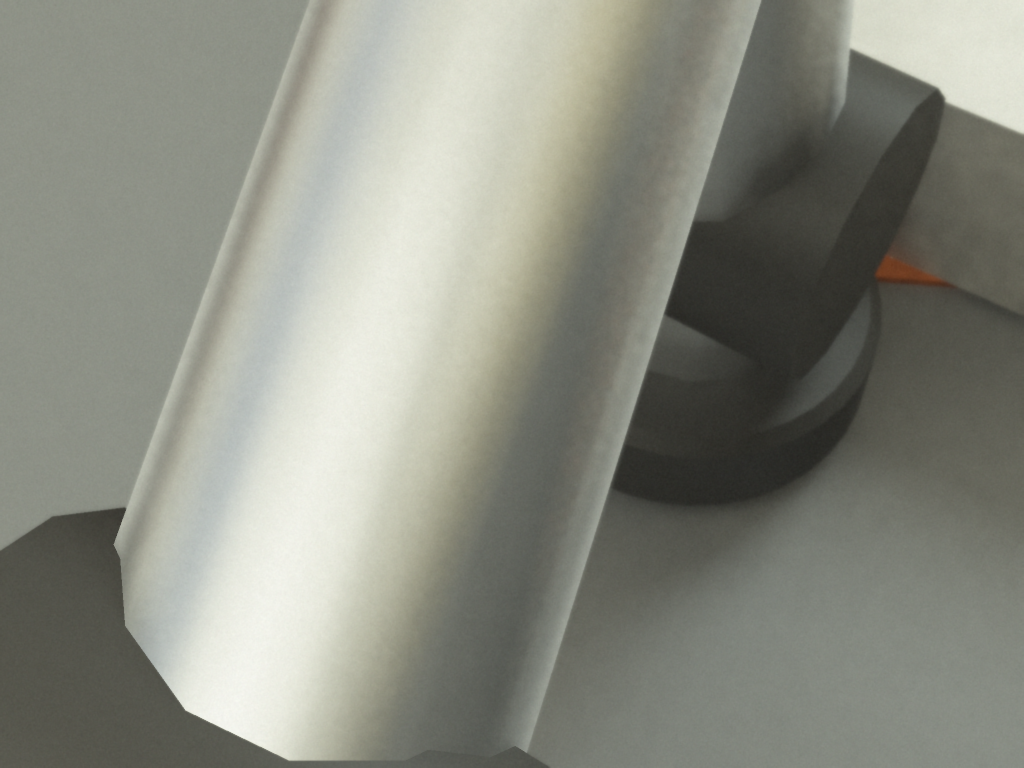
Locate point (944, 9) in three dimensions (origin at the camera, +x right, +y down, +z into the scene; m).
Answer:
(0.152, -0.132, 0.640)

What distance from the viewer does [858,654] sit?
1.677 feet

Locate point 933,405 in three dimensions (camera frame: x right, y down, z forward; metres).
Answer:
(0.129, 0.007, 0.556)

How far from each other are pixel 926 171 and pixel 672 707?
0.18 metres

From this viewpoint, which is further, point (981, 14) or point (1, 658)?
point (981, 14)

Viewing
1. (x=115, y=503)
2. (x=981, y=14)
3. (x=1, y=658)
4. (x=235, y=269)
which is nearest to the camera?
(x=1, y=658)

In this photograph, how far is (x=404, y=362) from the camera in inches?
9.22

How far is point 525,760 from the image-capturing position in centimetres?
24.4

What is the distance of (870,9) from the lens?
25.18 inches

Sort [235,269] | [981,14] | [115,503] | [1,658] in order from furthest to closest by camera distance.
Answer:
[981,14] → [115,503] → [235,269] → [1,658]

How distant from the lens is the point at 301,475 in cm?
23.2

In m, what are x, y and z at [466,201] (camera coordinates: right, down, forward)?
(-0.006, -0.024, 0.238)

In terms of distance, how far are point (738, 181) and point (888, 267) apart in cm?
16.9

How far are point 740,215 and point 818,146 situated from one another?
0.99 inches

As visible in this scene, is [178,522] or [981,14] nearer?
[178,522]

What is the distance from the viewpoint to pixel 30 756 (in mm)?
222

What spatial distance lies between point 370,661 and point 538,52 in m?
0.08

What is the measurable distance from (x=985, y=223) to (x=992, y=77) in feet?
0.31

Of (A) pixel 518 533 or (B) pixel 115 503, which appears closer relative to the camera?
(A) pixel 518 533

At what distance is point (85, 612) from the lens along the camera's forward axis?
0.24 meters

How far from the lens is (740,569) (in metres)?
0.53

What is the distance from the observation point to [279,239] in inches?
9.62

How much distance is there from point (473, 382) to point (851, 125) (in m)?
0.23
